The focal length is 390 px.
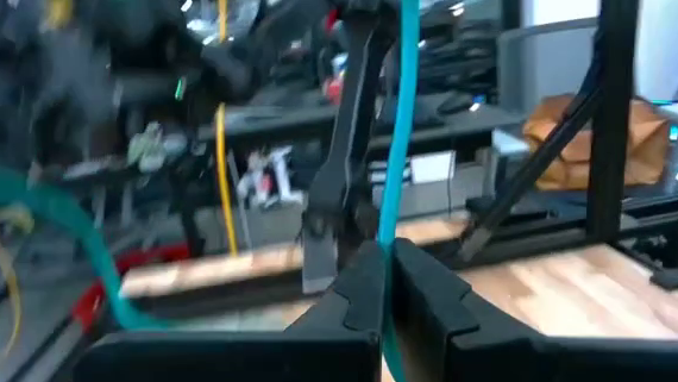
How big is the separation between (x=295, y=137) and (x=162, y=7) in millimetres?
579

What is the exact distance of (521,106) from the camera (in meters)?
1.512

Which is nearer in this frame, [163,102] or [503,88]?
[163,102]

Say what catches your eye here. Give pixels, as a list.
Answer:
- cord (405,113)

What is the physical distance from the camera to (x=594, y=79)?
490 mm

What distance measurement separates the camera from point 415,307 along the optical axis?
0.072m

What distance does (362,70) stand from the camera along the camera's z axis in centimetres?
48.4

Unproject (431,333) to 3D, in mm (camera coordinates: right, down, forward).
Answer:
(15, 24, 64)

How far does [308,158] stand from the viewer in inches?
142.52

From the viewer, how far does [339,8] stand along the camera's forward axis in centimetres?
45.2

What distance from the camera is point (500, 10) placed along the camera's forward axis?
339.8cm

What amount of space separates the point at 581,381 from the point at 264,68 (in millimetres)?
385

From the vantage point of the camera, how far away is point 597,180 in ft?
1.742

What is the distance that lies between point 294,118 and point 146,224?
229.5 centimetres

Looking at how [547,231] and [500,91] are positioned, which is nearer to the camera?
[547,231]

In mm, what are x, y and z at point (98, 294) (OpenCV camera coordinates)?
(-1245, 535, 1985)

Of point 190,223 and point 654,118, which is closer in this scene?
point 654,118

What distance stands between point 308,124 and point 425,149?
27.3cm
